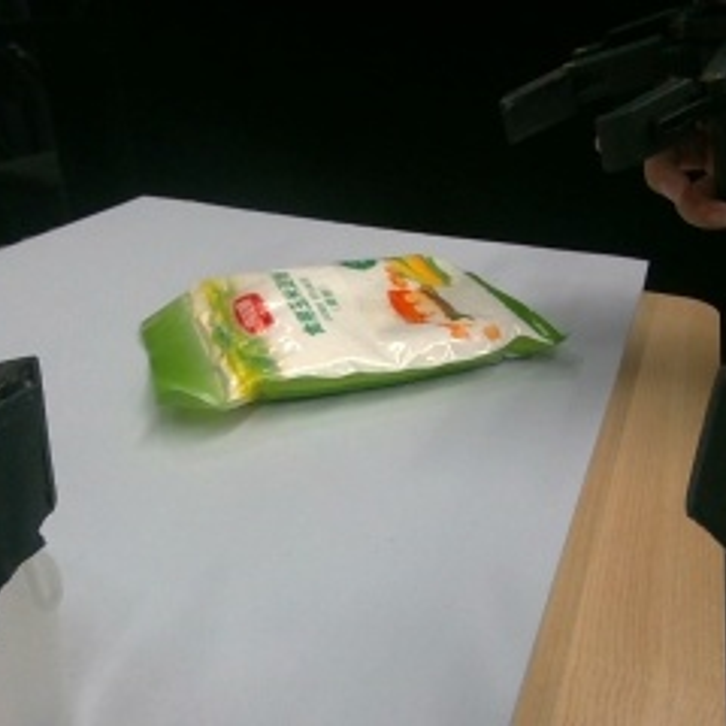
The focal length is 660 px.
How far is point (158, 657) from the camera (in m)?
0.21
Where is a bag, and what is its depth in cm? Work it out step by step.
Pixel: (349, 325)
Edges: (149, 354), (517, 301)
Size in the image = sqrt((517 - 149)**2 + (354 - 301)**2) = 372 px
True size ~ 22.1 cm
Depth = focal length * true size / size in the image = 660 * 22.1 / 372 = 39.2 cm
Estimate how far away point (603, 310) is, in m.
0.44
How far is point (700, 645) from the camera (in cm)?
23.2
